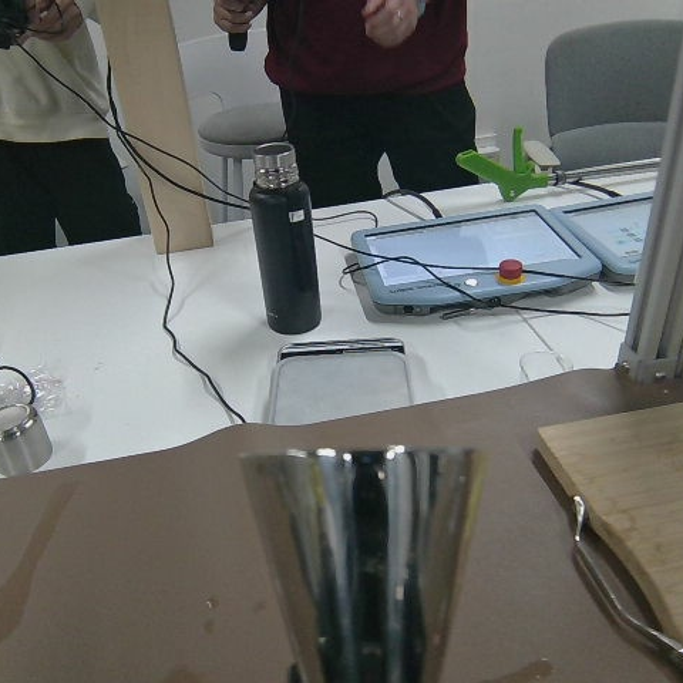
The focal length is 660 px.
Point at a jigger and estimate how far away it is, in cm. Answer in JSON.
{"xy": [363, 530], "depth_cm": 12.2}
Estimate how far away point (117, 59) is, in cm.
91.2
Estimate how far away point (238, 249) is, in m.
1.060
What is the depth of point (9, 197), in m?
1.503
